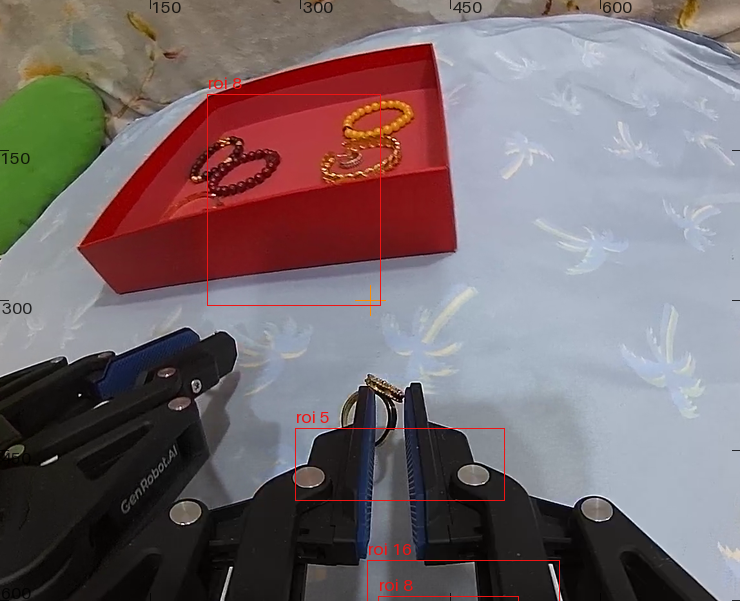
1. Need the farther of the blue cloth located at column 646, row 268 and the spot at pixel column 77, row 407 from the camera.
the blue cloth located at column 646, row 268
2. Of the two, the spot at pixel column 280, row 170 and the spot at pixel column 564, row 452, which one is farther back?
the spot at pixel column 280, row 170
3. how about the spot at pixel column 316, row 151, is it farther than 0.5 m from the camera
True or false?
false
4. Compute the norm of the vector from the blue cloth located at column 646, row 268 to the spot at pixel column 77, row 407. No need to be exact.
approximately 0.26 m
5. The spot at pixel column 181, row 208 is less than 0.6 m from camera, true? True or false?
true
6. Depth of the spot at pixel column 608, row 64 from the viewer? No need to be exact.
approximately 0.29 m
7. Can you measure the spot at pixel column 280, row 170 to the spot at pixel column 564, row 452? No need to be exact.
approximately 0.27 m
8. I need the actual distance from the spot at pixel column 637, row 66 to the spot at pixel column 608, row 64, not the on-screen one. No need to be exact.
approximately 0.03 m
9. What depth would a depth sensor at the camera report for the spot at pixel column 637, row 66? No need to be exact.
approximately 0.28 m
